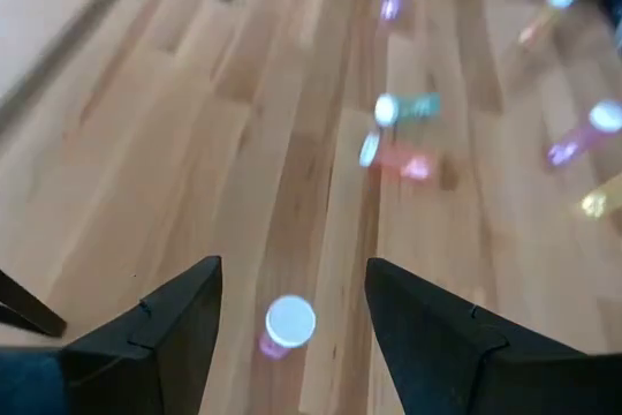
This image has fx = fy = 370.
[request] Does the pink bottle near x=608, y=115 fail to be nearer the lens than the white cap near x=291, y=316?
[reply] Yes.
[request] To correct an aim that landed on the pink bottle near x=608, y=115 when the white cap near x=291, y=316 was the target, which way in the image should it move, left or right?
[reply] Left.
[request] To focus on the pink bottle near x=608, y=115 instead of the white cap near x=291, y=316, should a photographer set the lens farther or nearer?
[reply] Farther.
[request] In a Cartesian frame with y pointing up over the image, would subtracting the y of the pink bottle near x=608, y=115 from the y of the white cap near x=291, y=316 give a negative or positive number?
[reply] Negative.
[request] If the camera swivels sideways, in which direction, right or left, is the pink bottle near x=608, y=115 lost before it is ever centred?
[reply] Left.
